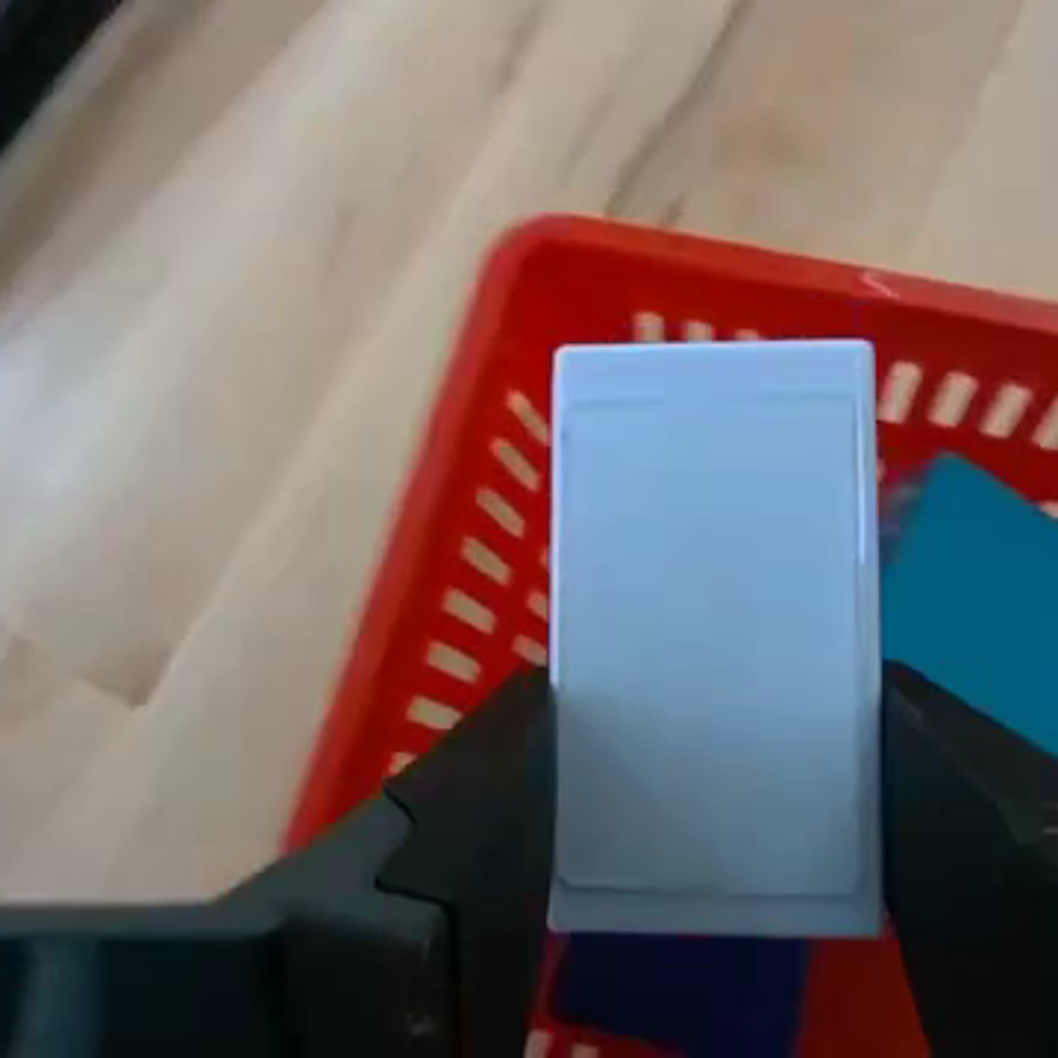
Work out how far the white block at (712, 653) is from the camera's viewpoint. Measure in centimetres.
about 9.8 centimetres
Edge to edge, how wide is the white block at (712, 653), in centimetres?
about 3.4 centimetres
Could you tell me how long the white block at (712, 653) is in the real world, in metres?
about 0.062 metres
